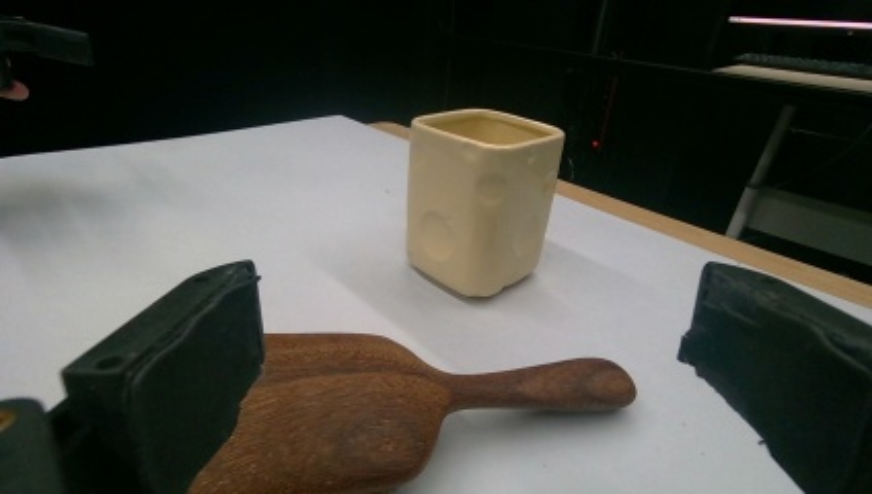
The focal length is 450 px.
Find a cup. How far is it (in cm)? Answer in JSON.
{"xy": [484, 200], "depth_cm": 26.5}
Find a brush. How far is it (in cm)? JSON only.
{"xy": [381, 406], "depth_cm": 17.5}
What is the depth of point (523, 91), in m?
1.537
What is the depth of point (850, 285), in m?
0.392
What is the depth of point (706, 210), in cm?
161.4
